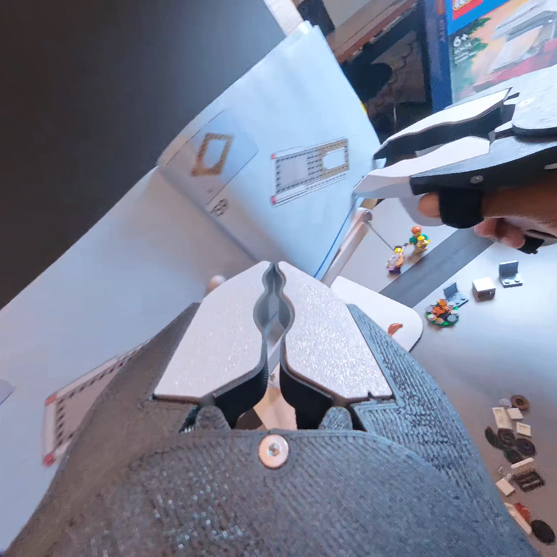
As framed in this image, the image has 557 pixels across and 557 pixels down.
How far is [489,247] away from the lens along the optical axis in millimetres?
310

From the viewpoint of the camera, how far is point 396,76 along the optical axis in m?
2.135

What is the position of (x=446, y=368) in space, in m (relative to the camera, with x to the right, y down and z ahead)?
(0.171, 0.092, 0.255)

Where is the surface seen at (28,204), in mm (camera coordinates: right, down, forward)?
(-131, -39, 128)

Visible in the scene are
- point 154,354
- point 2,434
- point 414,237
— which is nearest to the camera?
point 154,354

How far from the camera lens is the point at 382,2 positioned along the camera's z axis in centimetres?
151.7

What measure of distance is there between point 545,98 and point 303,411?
0.672 ft

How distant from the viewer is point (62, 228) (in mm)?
135

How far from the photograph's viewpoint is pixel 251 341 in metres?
0.079

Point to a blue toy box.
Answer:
(498, 34)

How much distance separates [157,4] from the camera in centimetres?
13.4

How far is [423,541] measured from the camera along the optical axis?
3.9cm

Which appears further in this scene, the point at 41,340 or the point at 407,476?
the point at 41,340

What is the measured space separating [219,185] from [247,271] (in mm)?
63

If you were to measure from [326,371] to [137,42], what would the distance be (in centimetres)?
18.5

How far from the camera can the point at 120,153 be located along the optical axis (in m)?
0.139

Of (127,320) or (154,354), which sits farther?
(127,320)

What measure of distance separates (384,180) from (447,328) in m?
0.191
